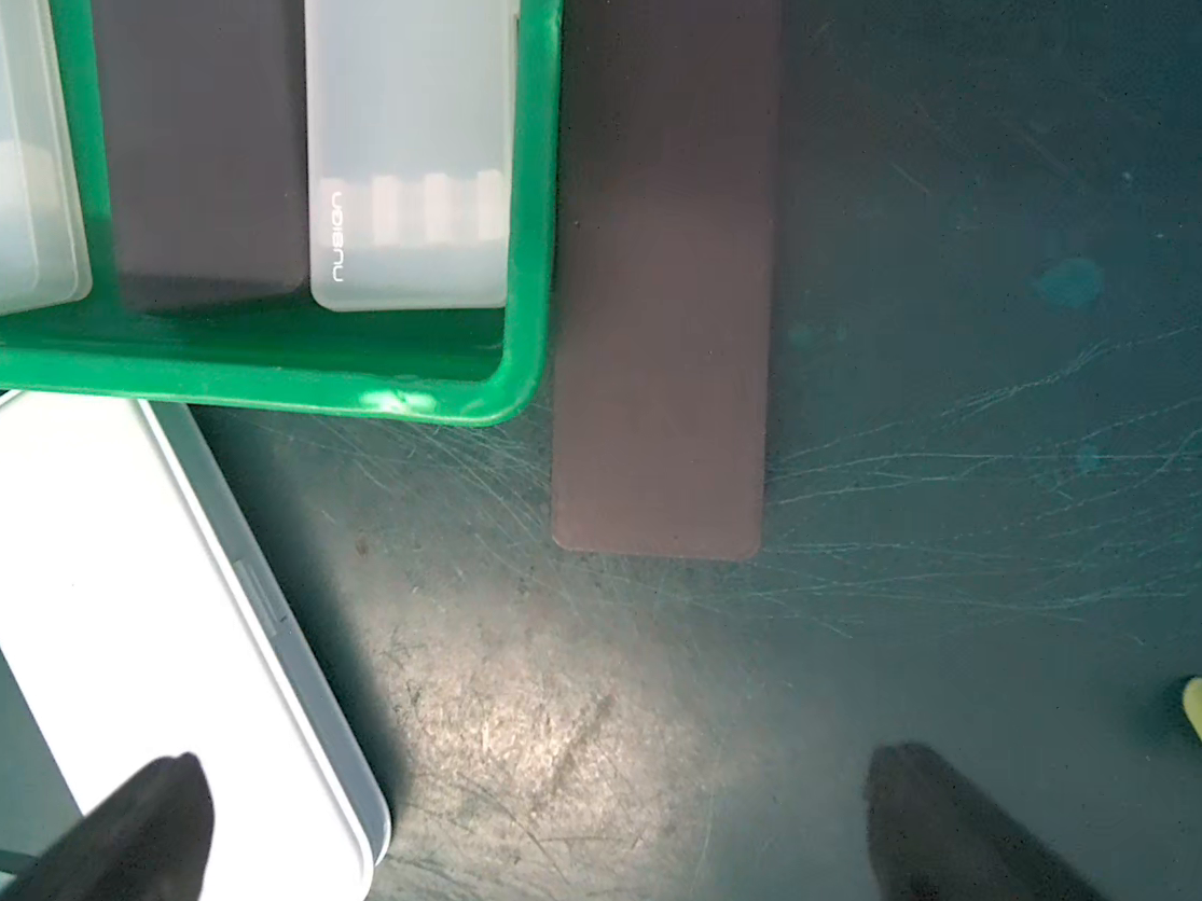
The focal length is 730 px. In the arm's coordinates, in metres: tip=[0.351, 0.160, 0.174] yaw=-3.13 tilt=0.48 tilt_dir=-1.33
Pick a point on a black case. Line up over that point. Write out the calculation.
Black case: at (666, 233)
Spot straight below the gripper: (582, 554)
Gap right in the image: about 0.027 m
Gap up in the image: about 0.100 m
Image right, in the arm's axes = (cos(yaw), sin(yaw)) = (cos(-3.13), sin(-3.13)) = (-1.000, -0.012)
Image up, in the arm's axes = (-sin(yaw), cos(yaw)) = (0.012, -1.000)
Move = gap right * image right + gap up * image up = 0.027 * (-1.000, -0.012) + 0.100 * (0.012, -1.000) = (-0.026, -0.100) m
New position = tip + move = (0.351, 0.160) + (-0.026, -0.100) = (0.325, 0.060) m
Distance to move = sqrt((-0.026)^2 + (-0.100)^2) = 0.103 m
Lined up before moving (within 0.02 m)? 0.103 >= 0.02, so no
